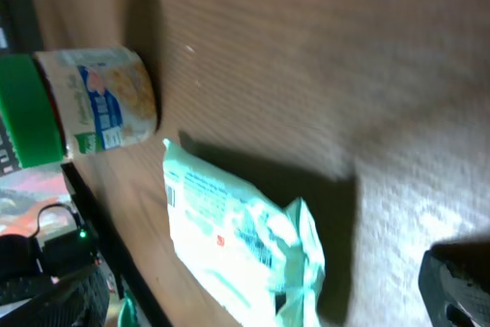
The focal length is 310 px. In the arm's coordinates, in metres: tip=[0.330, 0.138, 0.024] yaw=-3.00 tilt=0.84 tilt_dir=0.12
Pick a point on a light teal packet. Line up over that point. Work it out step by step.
Light teal packet: pixel (247, 247)
Spot straight below the gripper: (314, 247)
Offset right in the image ≈ -0.026 m
Offset up in the image ≈ -0.010 m
Image right, in the arm's axes = (cos(yaw), sin(yaw)) = (cos(-3.00), sin(-3.00)) = (-0.990, -0.141)
Image up, in the arm's axes = (-sin(yaw), cos(yaw)) = (0.141, -0.990)
Move = offset right × image right + offset up × image up = -0.026 × (-0.990, -0.141) + (-0.010) × (0.141, -0.990) = (0.024, 0.014) m
Target = tip + move = (0.330, 0.138) + (0.024, 0.014) = (0.354, 0.152) m
Distance to move = √(0.024² + 0.014²) = 0.028 m
Already lined up (within 0.02 m)? 0.028 ≥ 0.02, so no
